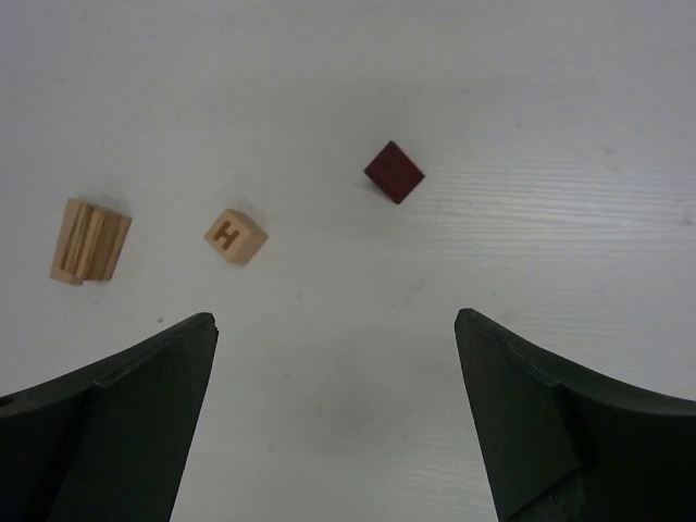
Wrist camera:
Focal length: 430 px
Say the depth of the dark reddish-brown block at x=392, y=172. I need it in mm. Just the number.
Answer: 305
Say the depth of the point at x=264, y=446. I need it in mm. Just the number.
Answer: 340
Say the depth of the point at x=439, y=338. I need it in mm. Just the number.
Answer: 310
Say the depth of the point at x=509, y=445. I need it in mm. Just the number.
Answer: 100
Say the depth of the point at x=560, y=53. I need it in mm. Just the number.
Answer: 297
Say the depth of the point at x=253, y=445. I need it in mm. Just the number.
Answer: 343
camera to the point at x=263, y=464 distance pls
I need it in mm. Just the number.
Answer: 340
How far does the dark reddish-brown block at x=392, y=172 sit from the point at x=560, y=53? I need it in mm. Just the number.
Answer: 144
